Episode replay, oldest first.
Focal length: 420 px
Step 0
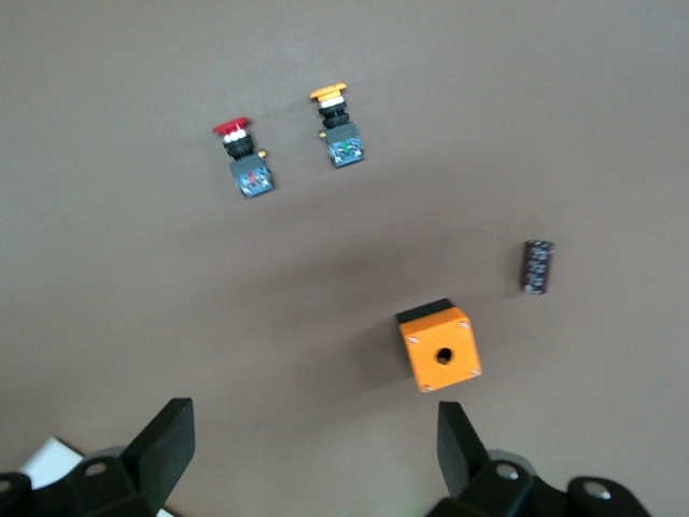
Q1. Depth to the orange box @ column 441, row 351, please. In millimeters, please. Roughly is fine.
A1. ~488 mm.

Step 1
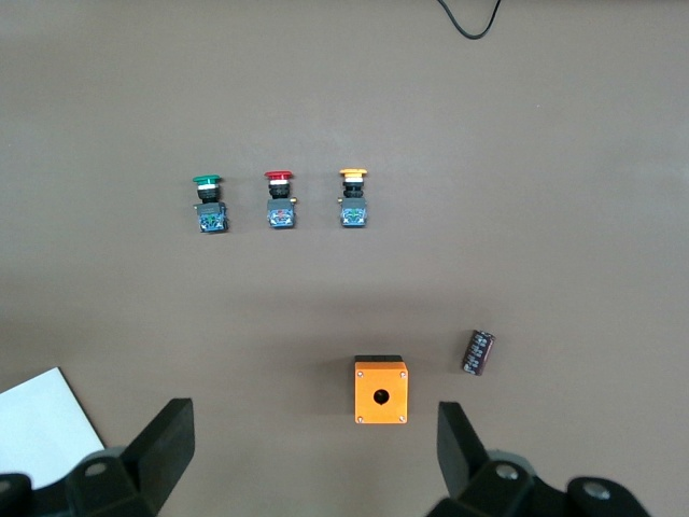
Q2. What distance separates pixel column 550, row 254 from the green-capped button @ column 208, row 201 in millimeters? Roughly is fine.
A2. ~505 mm.

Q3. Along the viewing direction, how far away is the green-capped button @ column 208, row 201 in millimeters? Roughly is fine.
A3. ~585 mm.

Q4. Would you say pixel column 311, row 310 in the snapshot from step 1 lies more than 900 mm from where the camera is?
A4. No.

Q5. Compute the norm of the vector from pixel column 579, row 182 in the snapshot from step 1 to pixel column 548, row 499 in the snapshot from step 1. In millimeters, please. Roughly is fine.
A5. ~608 mm.

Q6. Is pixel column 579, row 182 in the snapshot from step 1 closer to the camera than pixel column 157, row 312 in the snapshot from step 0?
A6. No.

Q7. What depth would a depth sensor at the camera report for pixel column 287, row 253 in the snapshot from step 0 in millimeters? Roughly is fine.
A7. ~487 mm.

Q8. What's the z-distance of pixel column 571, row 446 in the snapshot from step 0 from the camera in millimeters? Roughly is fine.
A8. ~610 mm.

